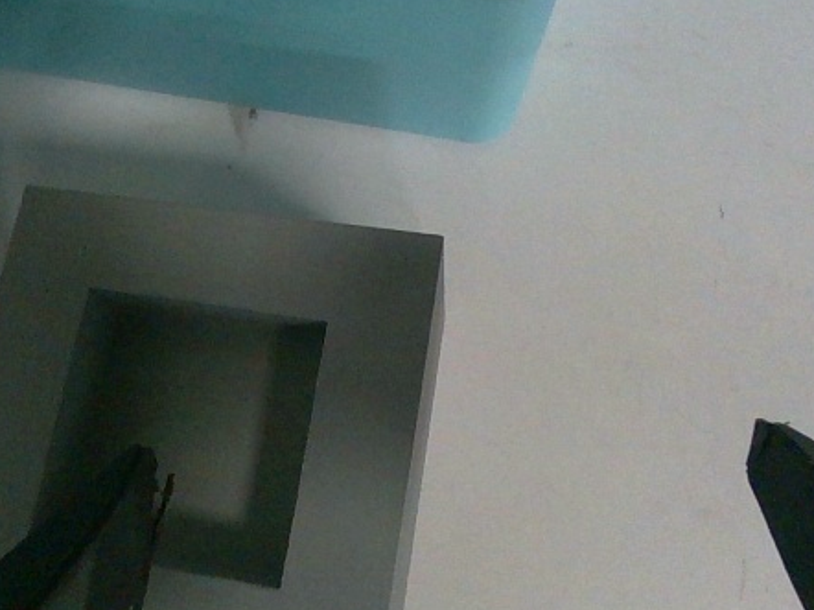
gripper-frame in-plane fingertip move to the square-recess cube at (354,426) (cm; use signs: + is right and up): [-1.0, -2.3]
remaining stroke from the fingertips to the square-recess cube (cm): 3.2
